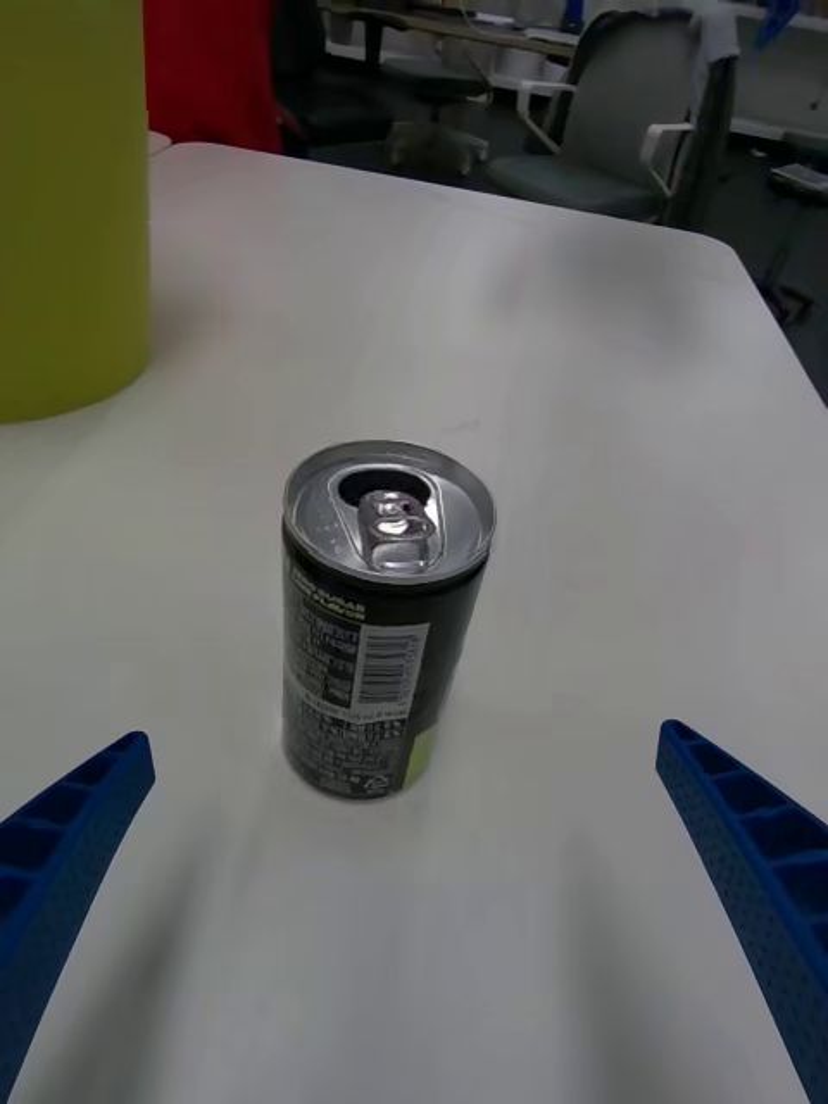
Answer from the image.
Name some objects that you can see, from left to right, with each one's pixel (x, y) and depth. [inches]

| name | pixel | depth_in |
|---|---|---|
| yellow-green cylindrical container | [75, 214] | 11.6 |
| red cloth | [207, 62] | 28.7 |
| black office chair | [321, 107] | 83.0 |
| black soda can | [387, 544] | 6.1 |
| gray office chair | [437, 81] | 118.4 |
| gray office chair | [611, 140] | 91.6 |

